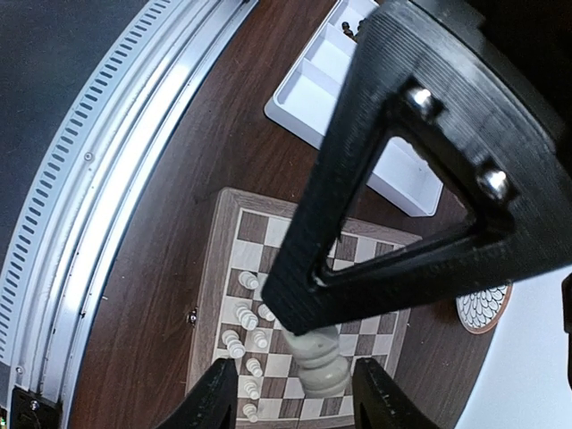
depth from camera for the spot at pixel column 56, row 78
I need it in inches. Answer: roughly 10.3in
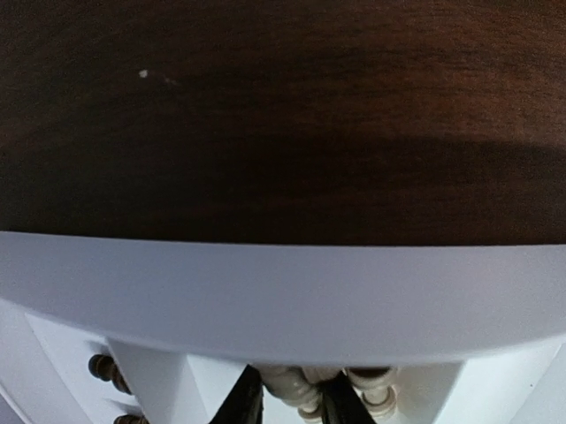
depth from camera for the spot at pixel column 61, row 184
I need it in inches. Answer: roughly 3.3in
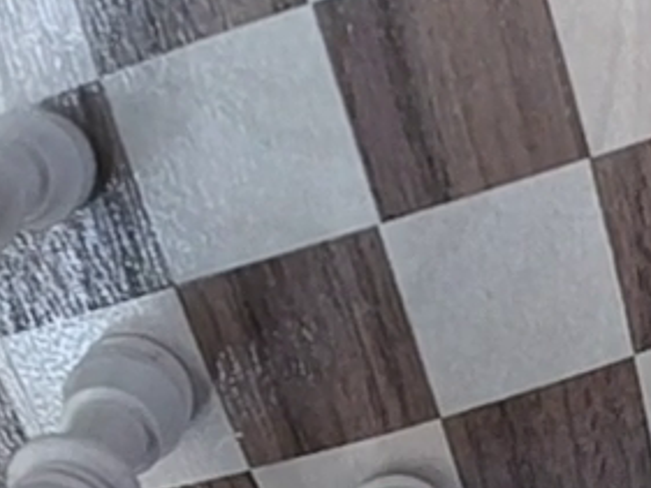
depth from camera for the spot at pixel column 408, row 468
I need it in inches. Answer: roughly 4.5in
